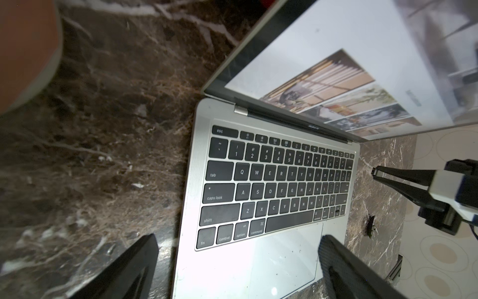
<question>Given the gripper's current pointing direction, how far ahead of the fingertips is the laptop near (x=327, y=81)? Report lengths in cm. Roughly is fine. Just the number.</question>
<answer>6</answer>
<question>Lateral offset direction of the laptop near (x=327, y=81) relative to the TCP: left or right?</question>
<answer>right</answer>
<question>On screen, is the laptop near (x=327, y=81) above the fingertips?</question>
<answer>yes</answer>
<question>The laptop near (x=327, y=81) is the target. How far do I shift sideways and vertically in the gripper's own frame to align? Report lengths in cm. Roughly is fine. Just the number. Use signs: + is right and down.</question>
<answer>(6, -8)</answer>
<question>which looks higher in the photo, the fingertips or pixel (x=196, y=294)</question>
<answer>the fingertips</answer>
